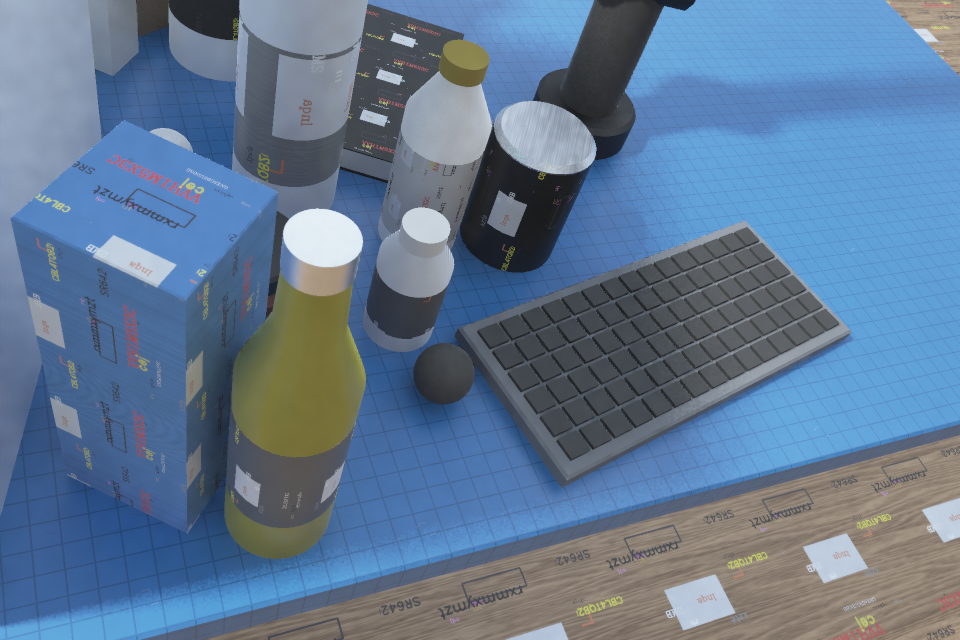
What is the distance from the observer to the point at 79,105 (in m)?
0.57

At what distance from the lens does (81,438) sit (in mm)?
452

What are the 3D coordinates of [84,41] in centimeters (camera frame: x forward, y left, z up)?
(56.4, 25.1, 17.7)

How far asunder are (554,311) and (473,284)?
6.5 cm

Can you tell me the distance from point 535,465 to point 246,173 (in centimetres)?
28.2

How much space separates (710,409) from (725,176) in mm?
275

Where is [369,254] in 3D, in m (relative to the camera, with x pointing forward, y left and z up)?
(0.650, 0.081, 0.048)

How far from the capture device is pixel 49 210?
344 millimetres

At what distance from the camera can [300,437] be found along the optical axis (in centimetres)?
39.4

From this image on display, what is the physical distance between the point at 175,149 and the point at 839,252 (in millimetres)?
609

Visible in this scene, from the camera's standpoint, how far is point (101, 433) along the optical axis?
440 millimetres

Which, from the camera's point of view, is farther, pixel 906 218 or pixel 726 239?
pixel 906 218

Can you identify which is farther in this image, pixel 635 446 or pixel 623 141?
pixel 623 141

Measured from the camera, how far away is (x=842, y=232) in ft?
2.65

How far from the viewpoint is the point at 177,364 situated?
368 mm

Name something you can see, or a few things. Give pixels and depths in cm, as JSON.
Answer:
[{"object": "ball", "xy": [443, 373], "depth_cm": 55.5}, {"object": "box", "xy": [146, 313], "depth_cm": 35.0}]

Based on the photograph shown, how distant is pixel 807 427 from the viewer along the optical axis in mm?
652

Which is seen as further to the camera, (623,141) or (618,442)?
(623,141)
